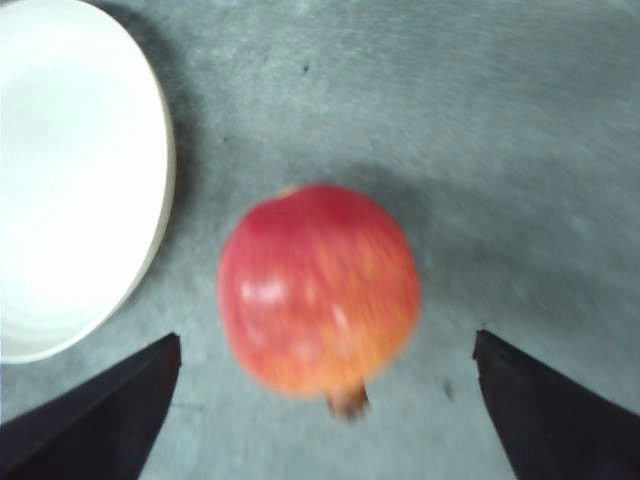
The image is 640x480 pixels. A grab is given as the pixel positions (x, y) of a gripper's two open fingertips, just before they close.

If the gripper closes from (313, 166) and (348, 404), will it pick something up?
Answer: Yes

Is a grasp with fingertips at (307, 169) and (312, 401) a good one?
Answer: Yes

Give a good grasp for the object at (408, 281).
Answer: [[316, 166], [328, 405]]

